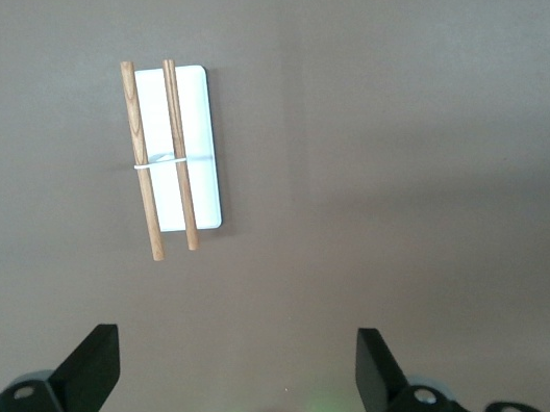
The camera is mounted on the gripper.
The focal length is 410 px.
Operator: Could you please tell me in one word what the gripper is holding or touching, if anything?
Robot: Nothing
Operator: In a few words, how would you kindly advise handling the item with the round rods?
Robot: Grip gently, avoiding the thin strip
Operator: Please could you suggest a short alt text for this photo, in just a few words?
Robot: Wooden rods on a white plate
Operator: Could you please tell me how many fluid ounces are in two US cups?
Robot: Two US cups contain 16 US fluid ounces.
Operator: Estimate the true distance between the surface at (486, 221) and the spot at (199, 144). I need it in inches.
Robot: About 17.7 inches.
Operator: Find the depth of the spot at (199, 144). I need it in inches.
Robot: Depth: 23.1 inches.
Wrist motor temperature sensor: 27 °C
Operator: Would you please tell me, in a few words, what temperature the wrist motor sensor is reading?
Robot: 27 °C
